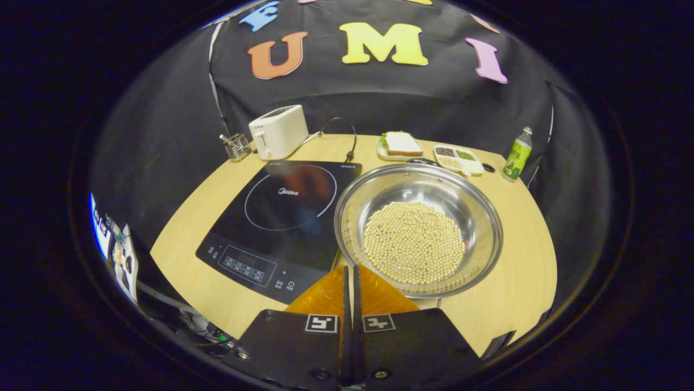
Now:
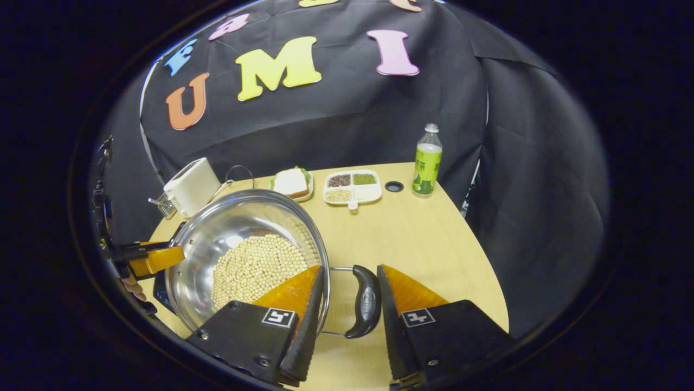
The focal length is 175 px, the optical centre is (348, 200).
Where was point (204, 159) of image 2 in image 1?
[299, 106]
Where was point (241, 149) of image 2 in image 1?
[335, 107]
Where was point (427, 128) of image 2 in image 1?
[525, 129]
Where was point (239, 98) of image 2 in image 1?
[344, 60]
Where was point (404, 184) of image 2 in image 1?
[494, 168]
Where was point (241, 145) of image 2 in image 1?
[336, 103]
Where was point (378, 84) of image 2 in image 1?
[476, 82]
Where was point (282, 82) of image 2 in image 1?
[390, 57]
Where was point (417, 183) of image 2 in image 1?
[510, 168]
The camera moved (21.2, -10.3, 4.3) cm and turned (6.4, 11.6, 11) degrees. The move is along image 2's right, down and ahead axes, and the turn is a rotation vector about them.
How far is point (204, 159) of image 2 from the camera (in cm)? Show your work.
Same point in image 1: (299, 106)
Lens distortion: too large to triangulate
Estimated depth ≈ 50.1 cm
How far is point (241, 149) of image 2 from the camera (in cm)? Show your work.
Same point in image 1: (335, 107)
Lens distortion: too large to triangulate
Estimated depth ≈ 66.1 cm
